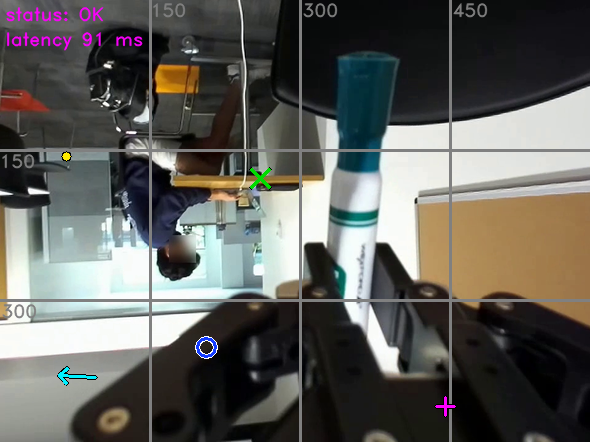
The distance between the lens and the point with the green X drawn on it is 2.26 meters.
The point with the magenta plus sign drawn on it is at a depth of 0.09 meters.
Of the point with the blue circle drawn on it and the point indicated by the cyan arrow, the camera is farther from the point indicated by the cyan arrow.
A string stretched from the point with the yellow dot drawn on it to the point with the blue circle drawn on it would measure 5.83 meters.
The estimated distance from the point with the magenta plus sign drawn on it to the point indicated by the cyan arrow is 4.09 meters.
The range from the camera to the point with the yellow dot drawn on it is 5.21 meters.
